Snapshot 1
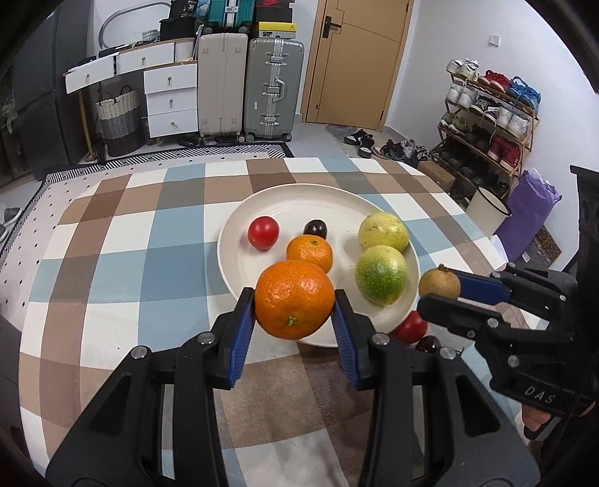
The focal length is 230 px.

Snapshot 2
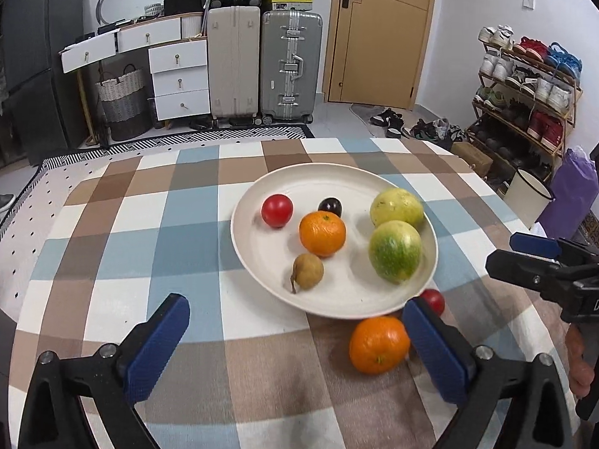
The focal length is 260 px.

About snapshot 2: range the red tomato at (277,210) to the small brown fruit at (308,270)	7.0 cm
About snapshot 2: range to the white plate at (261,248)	23.6 cm
